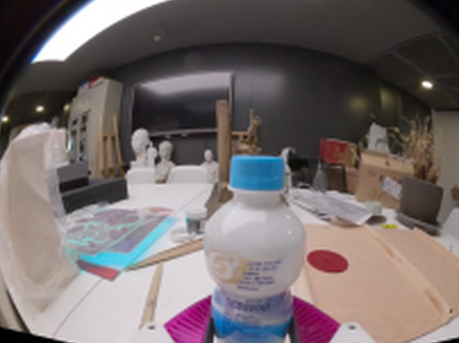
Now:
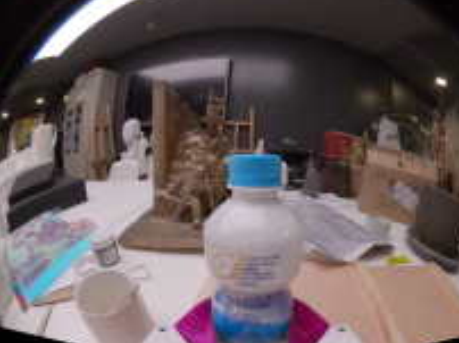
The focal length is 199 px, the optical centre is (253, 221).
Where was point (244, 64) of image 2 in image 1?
[246, 77]
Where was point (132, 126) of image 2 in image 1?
[141, 135]
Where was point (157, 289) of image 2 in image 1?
hidden
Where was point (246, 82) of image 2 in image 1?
[248, 94]
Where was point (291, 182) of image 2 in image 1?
[295, 185]
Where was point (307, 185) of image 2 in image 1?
[317, 184]
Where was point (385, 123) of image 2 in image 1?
[374, 129]
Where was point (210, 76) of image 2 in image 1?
[214, 88]
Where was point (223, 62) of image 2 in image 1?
[227, 75]
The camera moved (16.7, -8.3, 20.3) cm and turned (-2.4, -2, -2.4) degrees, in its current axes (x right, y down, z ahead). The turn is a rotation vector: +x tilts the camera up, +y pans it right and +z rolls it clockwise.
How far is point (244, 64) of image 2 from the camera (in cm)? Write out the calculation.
In image 1: (246, 77)
Lens distortion: too large to triangulate
Depth by eye ≈ 187.6 cm
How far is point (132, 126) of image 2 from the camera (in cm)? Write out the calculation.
In image 1: (141, 135)
Lens distortion: too large to triangulate
Depth by eye ≈ 187.5 cm
